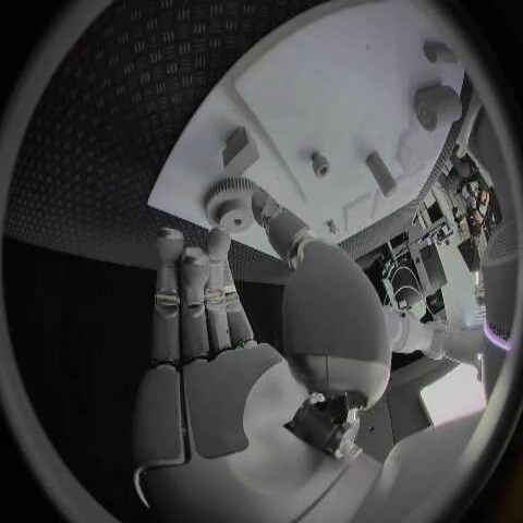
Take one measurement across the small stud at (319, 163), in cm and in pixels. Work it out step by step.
True size ≈ 1.7 cm
Edge pixels: (315, 151), (324, 176)
Size in pixels = sqrt((324 - 315)^2 + (176 - 151)^2) = 27 px
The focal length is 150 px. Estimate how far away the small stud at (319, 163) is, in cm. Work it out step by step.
Depth = focal length * true size / size in pixels = 150 * 1.7 / 27 = 9.4 cm
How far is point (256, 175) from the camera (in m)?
0.126
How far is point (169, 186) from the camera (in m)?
0.109
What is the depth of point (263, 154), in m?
0.108
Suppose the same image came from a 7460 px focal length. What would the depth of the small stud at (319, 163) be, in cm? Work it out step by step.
Depth = focal length * true size / size in pixels = 7460 * 1.7 / 27 = 469.7 cm
